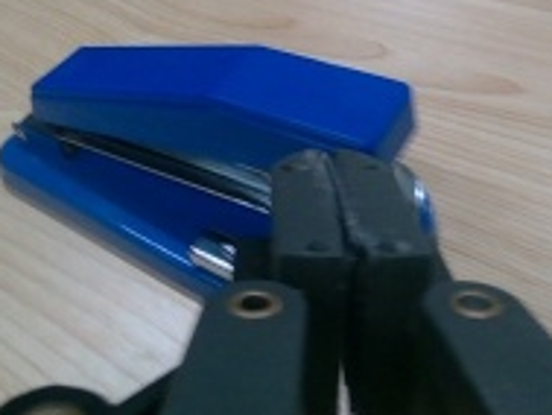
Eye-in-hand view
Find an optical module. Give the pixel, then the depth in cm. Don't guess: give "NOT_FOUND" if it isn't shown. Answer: NOT_FOUND
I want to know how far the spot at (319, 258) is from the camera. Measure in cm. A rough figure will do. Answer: 7 cm
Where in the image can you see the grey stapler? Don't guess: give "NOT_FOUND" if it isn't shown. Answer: NOT_FOUND
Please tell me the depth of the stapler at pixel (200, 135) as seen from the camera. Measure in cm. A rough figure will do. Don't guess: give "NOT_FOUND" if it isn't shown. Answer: 15 cm
